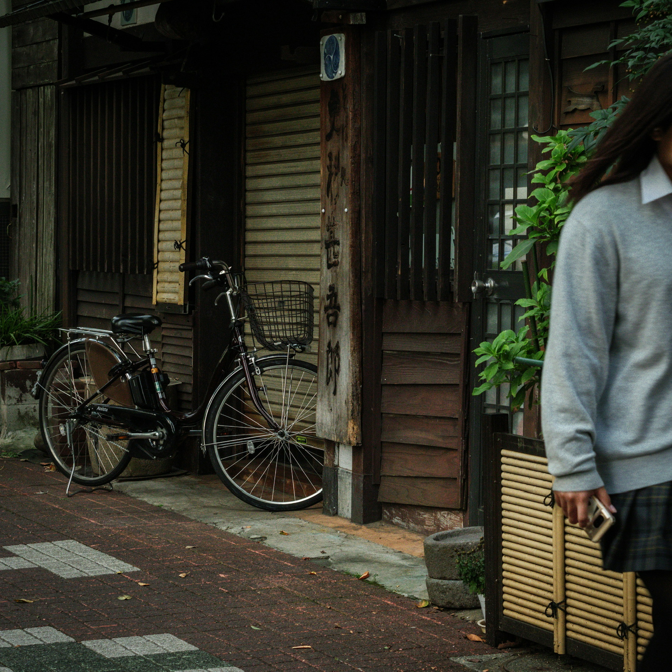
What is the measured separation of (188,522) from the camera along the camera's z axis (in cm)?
1269

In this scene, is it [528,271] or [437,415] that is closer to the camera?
[528,271]

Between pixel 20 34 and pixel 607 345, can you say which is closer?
pixel 607 345

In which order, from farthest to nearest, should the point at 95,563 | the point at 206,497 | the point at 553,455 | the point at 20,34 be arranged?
1. the point at 20,34
2. the point at 206,497
3. the point at 95,563
4. the point at 553,455

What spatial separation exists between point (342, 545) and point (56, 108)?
906 cm

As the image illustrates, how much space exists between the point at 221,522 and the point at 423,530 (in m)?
1.35

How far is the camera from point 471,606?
917 cm

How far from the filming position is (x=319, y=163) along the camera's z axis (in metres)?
13.7

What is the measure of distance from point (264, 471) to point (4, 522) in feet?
10.6

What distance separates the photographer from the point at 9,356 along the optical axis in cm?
1779

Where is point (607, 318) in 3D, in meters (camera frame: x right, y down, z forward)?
(0.59, -0.04, 4.38)

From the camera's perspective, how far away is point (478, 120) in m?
11.4

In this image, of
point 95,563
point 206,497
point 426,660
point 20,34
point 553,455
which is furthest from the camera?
point 20,34

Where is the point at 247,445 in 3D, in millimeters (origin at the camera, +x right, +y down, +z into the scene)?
(-585, 724, 13233)

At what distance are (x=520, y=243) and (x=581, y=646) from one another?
5.95 feet

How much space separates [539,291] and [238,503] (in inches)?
236

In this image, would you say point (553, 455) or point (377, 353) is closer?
point (553, 455)

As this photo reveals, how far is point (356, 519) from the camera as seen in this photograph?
12604mm

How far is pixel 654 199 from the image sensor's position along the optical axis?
4.40 metres

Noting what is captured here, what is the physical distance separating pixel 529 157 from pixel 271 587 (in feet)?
8.64

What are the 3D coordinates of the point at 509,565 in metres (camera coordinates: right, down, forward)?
(0.68, 0.90, 7.86)

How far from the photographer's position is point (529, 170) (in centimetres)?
1066

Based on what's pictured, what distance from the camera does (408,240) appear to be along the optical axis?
1206 centimetres
